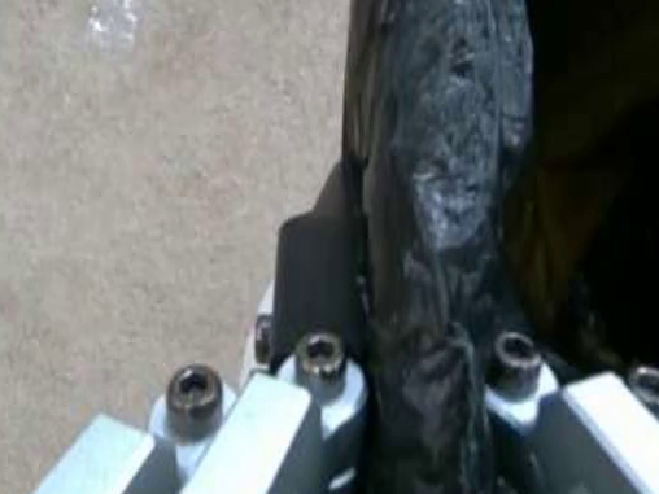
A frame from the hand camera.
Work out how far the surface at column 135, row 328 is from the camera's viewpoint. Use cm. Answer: 52 centimetres.
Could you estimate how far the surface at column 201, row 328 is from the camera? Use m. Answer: 0.54 metres.
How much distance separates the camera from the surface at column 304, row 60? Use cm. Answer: 67 centimetres.
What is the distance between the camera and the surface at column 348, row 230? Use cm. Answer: 12 centimetres.
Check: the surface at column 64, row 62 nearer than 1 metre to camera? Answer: Yes.
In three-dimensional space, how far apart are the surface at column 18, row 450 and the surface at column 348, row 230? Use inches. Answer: 17 inches.
